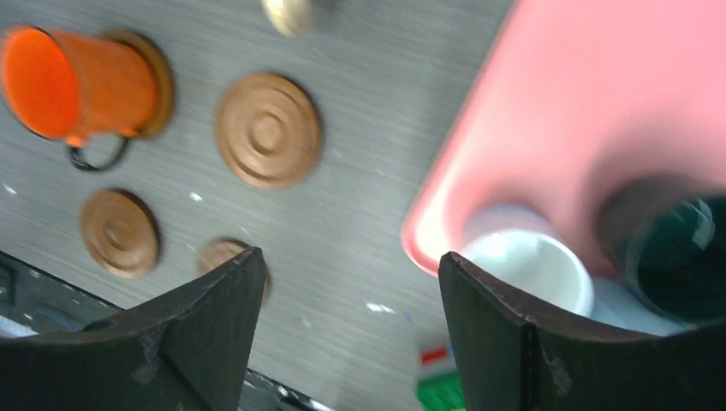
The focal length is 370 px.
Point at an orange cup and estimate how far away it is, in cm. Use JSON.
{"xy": [79, 79], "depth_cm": 28.7}
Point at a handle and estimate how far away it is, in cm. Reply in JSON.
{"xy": [76, 156], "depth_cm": 43.1}
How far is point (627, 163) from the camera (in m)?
0.291
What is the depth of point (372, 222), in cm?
36.2
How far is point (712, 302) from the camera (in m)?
0.250
